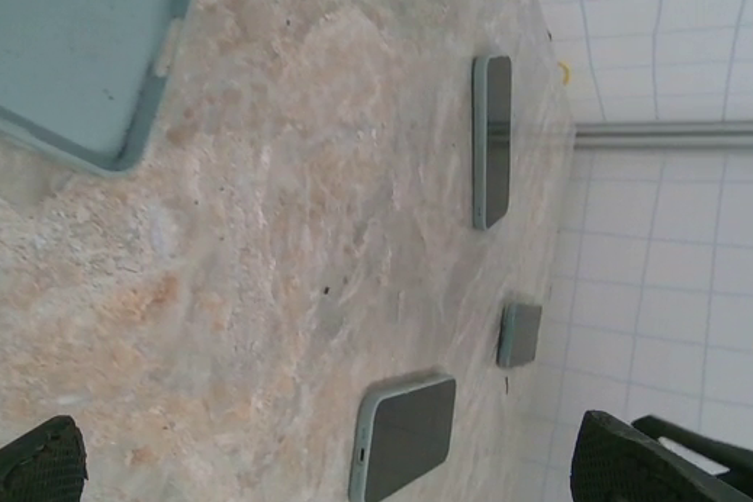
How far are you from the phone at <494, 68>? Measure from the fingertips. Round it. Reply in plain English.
The distance separating the phone at <494, 68> from the fingertips is 18 inches.
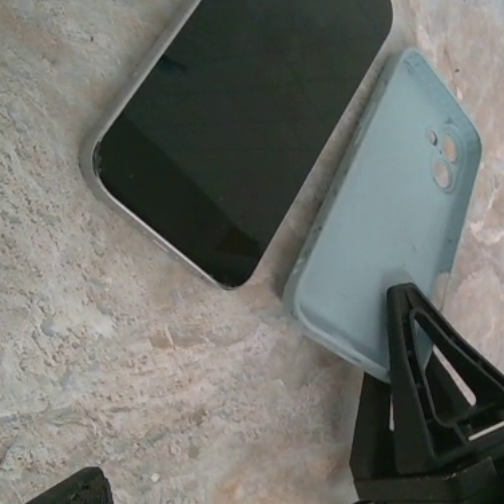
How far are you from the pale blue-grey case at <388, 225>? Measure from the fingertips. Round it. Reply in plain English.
The distance separating the pale blue-grey case from the fingertips is 7 inches.
